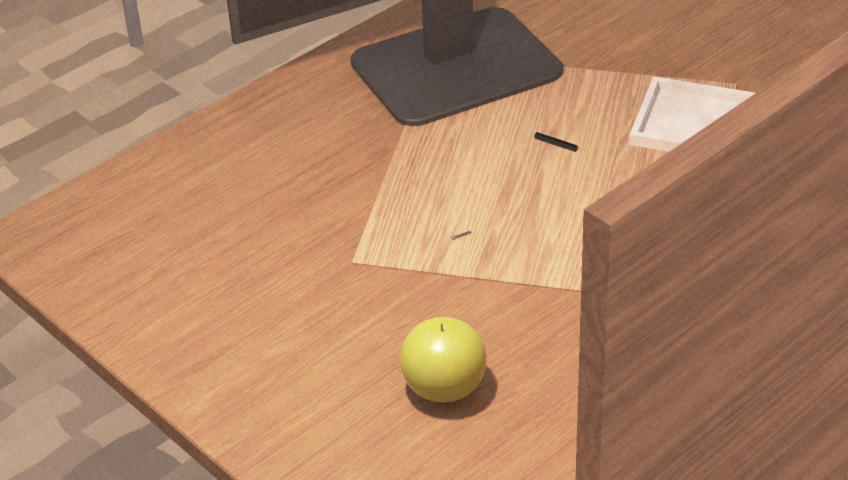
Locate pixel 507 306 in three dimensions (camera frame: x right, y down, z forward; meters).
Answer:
(0.085, 0.068, 1.720)

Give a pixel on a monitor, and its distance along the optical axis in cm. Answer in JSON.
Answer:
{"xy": [425, 57], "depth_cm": 203.8}

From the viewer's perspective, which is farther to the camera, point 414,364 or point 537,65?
point 537,65

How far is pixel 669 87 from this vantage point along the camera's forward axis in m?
1.98

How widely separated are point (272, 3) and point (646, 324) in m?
0.95

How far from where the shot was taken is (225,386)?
5.410 ft

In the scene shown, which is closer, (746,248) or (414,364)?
(746,248)

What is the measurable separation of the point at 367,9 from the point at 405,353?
194.0cm

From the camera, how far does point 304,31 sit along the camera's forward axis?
11.128 ft

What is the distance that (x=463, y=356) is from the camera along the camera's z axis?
1576 mm

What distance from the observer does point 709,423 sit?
113.6cm

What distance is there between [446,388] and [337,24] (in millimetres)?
1924

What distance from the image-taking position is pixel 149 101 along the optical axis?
3.23 metres

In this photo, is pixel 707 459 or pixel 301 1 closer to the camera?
pixel 707 459

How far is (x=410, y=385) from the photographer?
62.99 inches

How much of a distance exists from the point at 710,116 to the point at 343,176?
1.400 ft

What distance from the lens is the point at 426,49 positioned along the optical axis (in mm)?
2030

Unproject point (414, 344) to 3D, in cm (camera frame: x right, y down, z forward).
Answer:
(-0.9, 9.8, 158.7)
